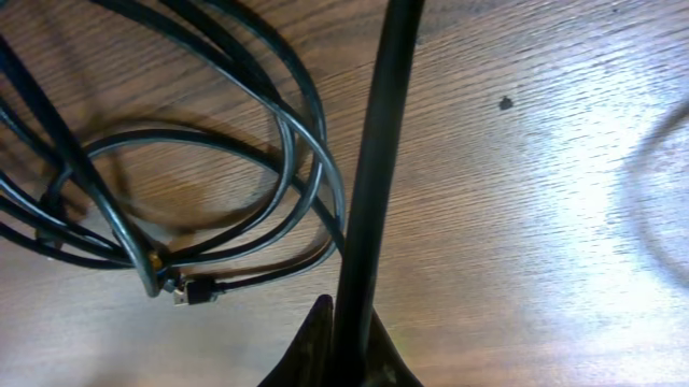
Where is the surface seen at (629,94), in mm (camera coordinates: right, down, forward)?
(103, -35, 123)

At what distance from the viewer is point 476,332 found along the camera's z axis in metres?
0.233

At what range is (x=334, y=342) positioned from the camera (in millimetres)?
66

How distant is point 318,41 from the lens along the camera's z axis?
0.126 meters

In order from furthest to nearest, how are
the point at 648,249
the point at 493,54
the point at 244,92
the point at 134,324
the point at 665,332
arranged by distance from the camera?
the point at 134,324, the point at 665,332, the point at 648,249, the point at 244,92, the point at 493,54

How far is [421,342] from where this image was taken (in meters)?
0.250

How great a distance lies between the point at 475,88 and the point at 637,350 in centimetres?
22.1

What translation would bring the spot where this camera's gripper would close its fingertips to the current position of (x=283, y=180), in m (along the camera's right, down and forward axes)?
(-0.026, -0.040, 0.065)

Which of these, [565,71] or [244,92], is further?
[244,92]

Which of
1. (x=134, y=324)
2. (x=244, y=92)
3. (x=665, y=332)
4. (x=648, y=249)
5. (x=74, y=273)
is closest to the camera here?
(x=244, y=92)

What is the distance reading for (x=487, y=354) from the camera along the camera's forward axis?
249 mm

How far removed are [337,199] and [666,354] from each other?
0.239 metres

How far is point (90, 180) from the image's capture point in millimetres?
136

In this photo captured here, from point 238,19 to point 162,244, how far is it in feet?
0.488

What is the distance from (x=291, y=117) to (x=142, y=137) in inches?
2.94

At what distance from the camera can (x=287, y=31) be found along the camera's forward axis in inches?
4.92

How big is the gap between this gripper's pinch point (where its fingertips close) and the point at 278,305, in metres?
0.161

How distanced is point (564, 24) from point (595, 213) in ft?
0.298

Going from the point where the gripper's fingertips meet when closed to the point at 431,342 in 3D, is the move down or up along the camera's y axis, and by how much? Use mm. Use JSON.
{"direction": "down", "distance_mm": 72}

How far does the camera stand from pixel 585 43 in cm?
11.5

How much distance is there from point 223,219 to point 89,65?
93mm

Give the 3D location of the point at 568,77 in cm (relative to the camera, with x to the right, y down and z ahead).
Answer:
(8.0, -4.0, 12.3)

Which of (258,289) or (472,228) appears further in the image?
(258,289)

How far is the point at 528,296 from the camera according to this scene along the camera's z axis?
7.95 inches

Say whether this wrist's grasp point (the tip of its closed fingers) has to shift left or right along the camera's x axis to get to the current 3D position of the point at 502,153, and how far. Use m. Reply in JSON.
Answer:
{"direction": "right", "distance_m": 0.067}

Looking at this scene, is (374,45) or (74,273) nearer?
(374,45)

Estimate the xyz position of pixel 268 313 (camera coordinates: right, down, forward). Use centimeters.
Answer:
(-5.3, 8.7, 25.1)
